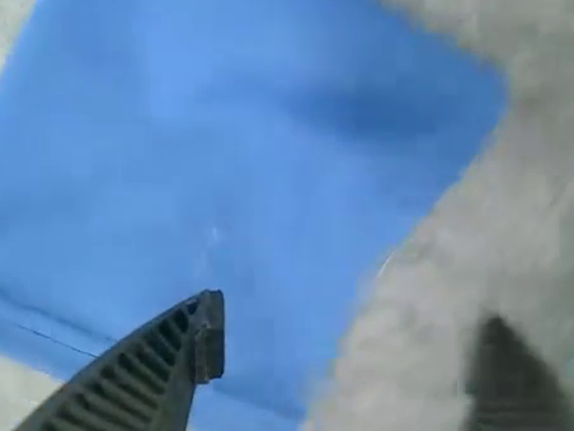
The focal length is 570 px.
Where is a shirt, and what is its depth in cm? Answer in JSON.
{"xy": [205, 178], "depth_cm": 21.8}
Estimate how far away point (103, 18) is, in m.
0.208
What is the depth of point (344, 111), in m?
0.211
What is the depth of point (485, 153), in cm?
21.2
